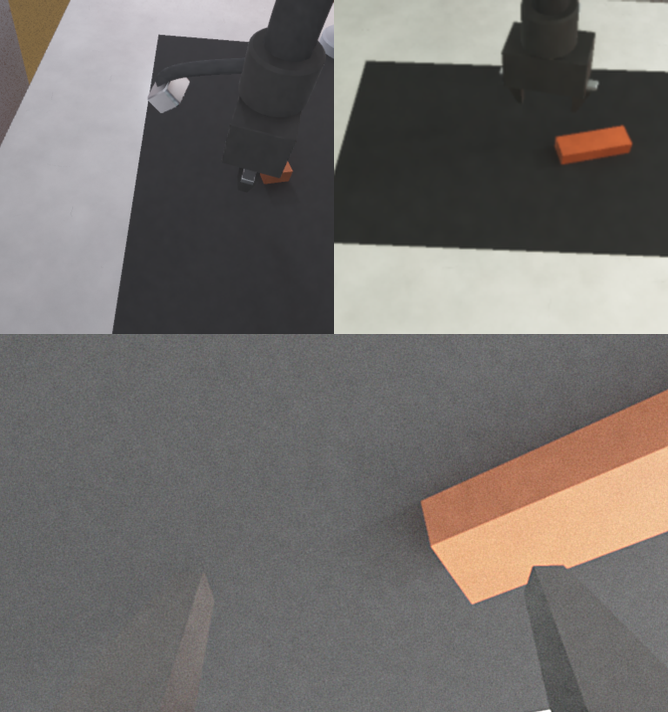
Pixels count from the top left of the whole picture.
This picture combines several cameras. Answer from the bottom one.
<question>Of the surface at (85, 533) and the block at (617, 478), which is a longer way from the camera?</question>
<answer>the surface at (85, 533)</answer>
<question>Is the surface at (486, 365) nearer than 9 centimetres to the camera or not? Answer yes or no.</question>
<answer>no</answer>
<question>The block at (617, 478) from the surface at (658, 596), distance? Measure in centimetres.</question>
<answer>~9.7 centimetres</answer>
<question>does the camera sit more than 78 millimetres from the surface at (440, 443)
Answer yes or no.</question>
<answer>yes</answer>
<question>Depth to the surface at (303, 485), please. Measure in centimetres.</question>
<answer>~16.2 centimetres</answer>
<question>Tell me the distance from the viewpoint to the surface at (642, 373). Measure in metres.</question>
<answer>~0.139 metres</answer>
